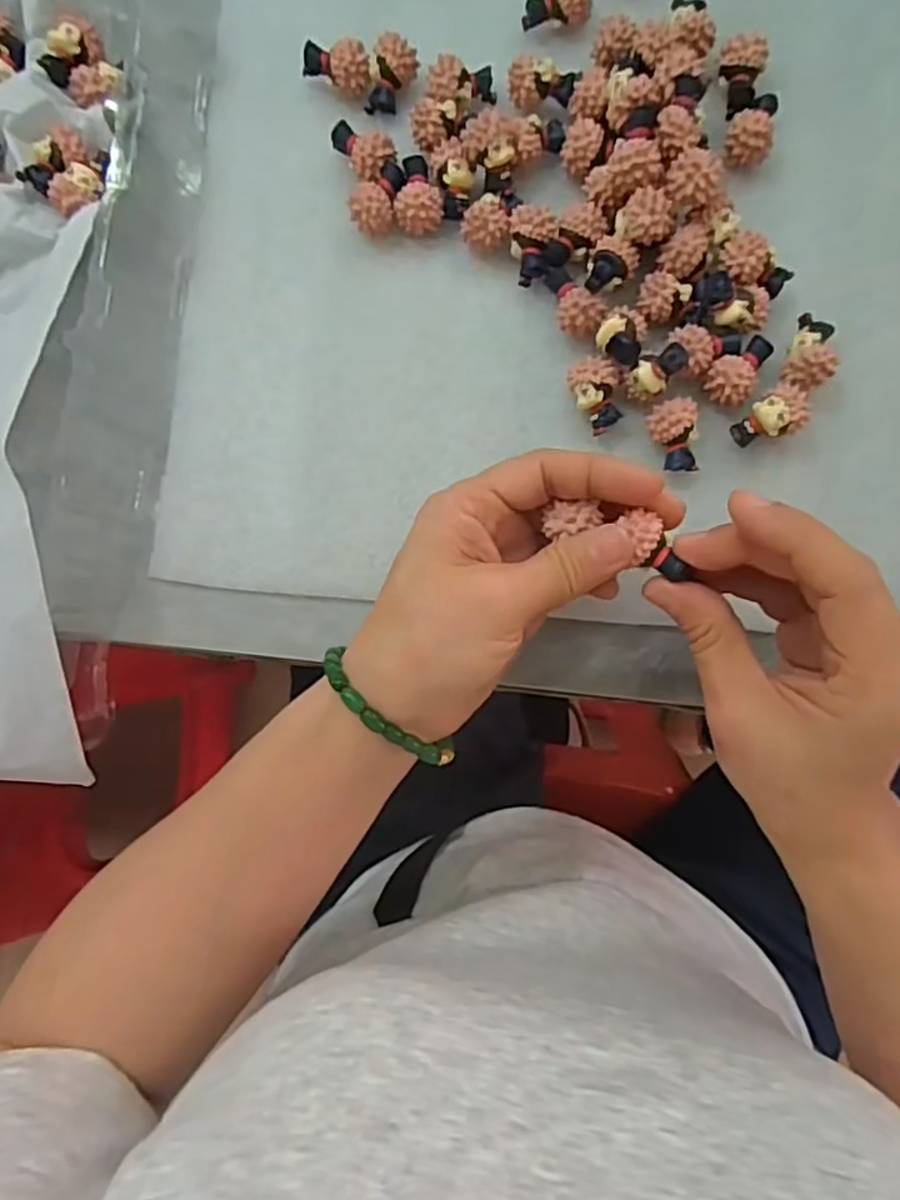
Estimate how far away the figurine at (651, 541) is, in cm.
24.1
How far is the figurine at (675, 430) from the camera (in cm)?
29.8
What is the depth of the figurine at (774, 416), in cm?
29.6
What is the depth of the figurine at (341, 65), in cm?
32.5
